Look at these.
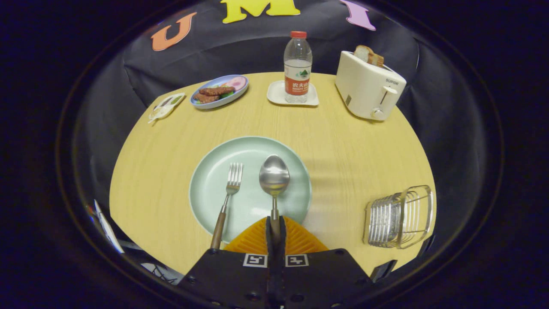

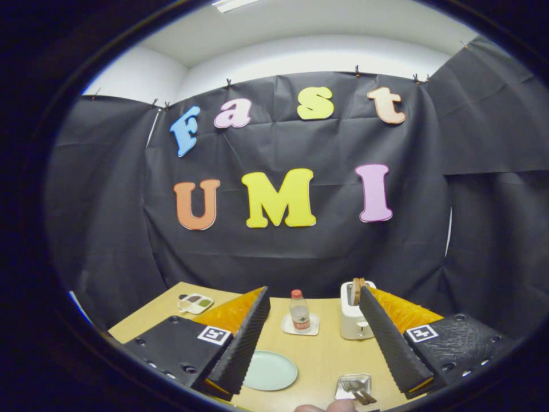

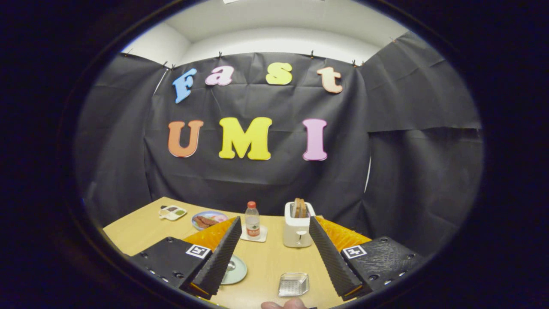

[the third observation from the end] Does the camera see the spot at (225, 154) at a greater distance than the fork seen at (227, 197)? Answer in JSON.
{"estimate": true}
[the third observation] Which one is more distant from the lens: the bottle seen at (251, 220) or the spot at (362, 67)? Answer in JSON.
{"estimate": "spot at (362, 67)"}
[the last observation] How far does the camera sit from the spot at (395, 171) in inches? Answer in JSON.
{"estimate_in": 21.9}
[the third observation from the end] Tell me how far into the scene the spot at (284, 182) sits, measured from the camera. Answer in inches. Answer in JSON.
{"estimate_in": 6.7}
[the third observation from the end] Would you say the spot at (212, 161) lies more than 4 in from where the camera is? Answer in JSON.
{"estimate": true}
